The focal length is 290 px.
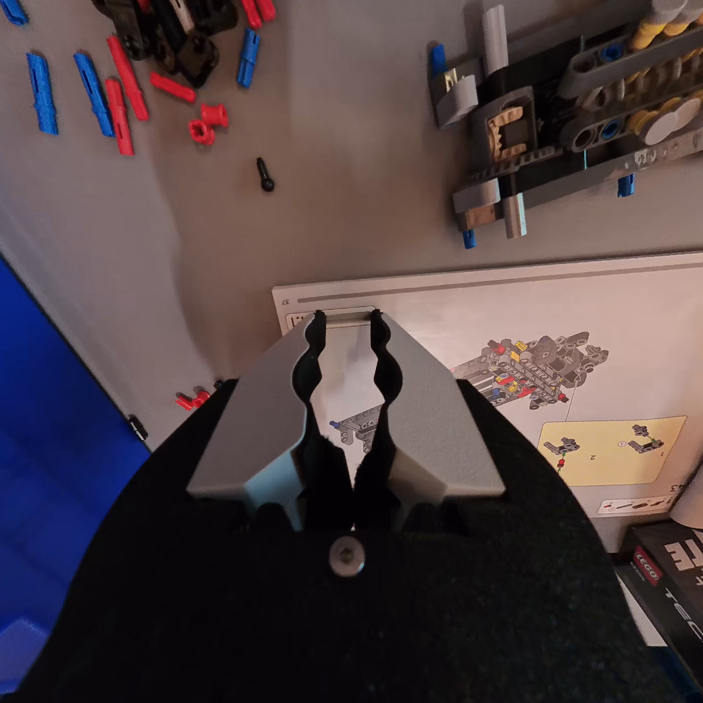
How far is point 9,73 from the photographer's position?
112mm

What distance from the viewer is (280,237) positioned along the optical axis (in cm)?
13.8

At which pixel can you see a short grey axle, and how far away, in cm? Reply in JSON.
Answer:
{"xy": [348, 319], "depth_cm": 15.4}

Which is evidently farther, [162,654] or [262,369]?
[262,369]

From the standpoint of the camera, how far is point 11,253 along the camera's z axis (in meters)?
0.14

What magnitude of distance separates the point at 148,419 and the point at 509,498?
204mm

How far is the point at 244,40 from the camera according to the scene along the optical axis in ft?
0.34

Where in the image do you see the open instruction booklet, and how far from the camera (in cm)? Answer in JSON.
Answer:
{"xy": [494, 304], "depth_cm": 15.0}

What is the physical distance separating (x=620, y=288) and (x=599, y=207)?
0.04 metres

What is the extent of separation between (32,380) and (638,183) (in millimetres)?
289

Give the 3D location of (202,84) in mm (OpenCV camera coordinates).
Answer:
(-57, -101, 112)

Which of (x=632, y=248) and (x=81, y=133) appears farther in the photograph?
(x=632, y=248)

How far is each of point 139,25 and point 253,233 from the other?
0.236ft

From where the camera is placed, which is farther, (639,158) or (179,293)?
(179,293)

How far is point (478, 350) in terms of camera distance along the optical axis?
0.16 metres

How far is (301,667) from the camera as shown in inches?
1.53

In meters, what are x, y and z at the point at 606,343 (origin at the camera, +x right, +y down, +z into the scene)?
(0.137, -0.004, 0.159)

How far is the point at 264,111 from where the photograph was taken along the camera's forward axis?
0.12 meters

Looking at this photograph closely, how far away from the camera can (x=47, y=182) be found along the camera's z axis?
0.420 feet
